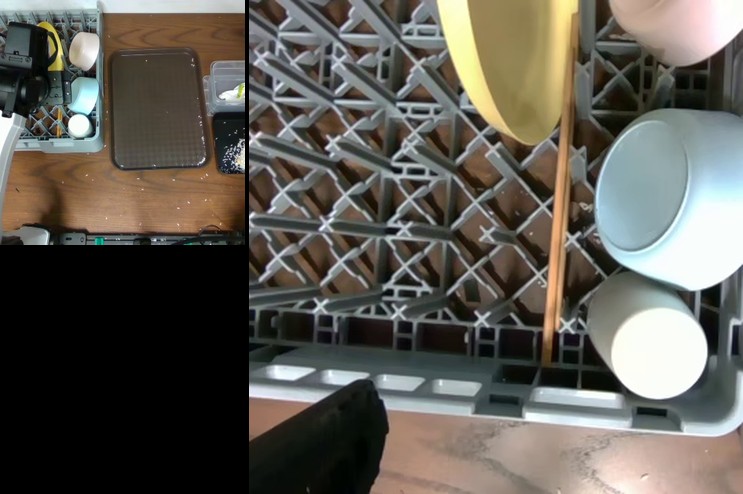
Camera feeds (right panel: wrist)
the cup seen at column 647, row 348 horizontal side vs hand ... right
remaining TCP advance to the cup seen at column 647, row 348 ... 13.8 cm
